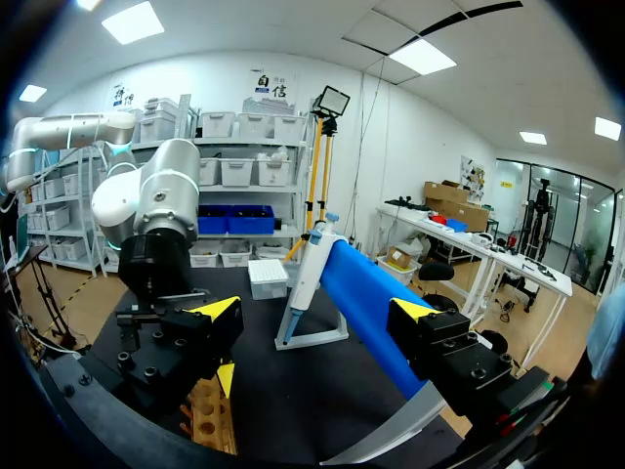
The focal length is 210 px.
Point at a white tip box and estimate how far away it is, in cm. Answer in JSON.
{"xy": [266, 277], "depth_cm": 54.9}
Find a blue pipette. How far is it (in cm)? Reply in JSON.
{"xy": [312, 269], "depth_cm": 27.1}
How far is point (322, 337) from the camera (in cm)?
41.1
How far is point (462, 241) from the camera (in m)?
1.393
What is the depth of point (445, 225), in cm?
174.7
